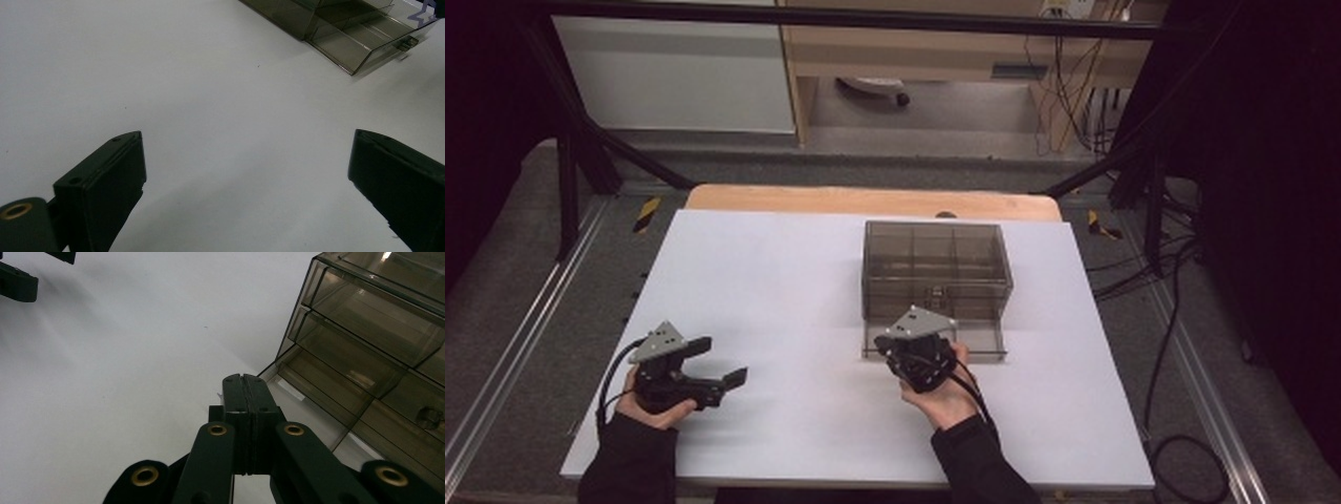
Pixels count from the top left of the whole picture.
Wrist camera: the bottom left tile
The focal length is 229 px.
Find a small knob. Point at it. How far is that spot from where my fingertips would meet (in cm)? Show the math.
Where the fingertips would meet: at (239, 390), depth ≈ 11.2 cm
Small knob: at (427, 418), depth ≈ 13.1 cm
Ahead = object depth - fingertip depth = 13.1 - 11.2 = 1.9 cm
Right of the fingertips ≈ 11.0 cm
Down from the fingertips ≈ 1.7 cm
Distance = √(ahead² + right² + down²) = √(1.9² + 11.0² + 1.7²) = 11.3 cm
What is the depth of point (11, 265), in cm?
30.3
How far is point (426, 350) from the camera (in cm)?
12.0
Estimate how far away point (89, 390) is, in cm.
19.6
